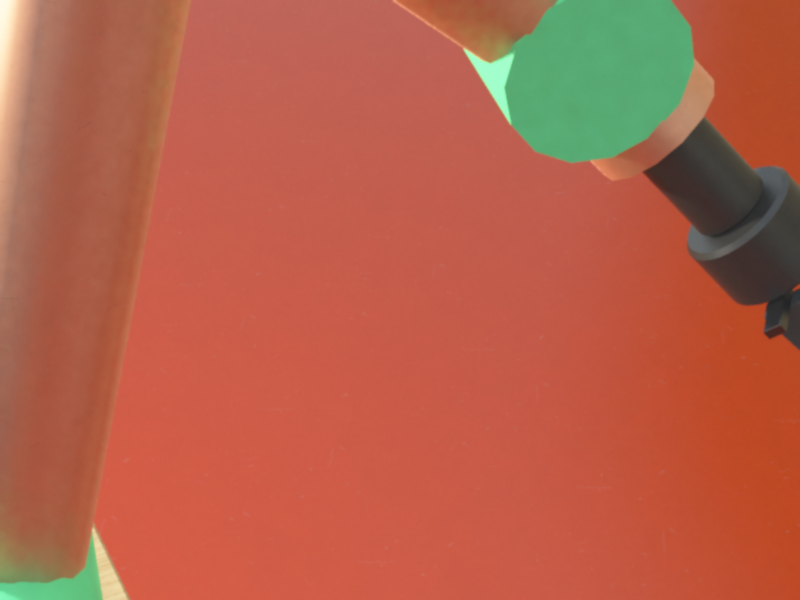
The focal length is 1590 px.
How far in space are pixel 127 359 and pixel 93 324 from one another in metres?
1.69

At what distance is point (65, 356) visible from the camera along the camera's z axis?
0.65 meters

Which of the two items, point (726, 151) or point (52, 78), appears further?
point (726, 151)

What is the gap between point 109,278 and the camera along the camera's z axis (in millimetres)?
634

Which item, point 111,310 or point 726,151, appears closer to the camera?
point 111,310

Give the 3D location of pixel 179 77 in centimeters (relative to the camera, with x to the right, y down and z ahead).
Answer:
(-41.2, -41.5, 297.6)

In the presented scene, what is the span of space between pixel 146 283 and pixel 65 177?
1877 millimetres

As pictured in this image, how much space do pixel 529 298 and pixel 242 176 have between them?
0.57m

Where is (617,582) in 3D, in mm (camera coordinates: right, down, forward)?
(270, 351, 1982)

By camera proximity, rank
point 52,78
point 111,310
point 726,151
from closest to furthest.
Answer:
1. point 52,78
2. point 111,310
3. point 726,151

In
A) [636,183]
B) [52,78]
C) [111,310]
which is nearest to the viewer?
[52,78]

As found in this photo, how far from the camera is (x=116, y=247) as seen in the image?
2.058 ft

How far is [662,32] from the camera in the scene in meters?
0.71

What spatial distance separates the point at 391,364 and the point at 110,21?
5.782 feet

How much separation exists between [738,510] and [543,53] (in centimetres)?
149.2

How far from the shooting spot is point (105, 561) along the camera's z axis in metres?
1.01

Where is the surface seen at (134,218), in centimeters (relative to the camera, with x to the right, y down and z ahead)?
(-10.4, -3.2, 62.6)

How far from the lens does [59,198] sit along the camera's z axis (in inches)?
23.72

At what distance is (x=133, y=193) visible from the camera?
24.30 inches

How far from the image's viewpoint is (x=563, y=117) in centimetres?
72.3

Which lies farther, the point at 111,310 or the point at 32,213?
the point at 111,310

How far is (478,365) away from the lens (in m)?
2.32

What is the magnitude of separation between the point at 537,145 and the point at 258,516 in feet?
4.58
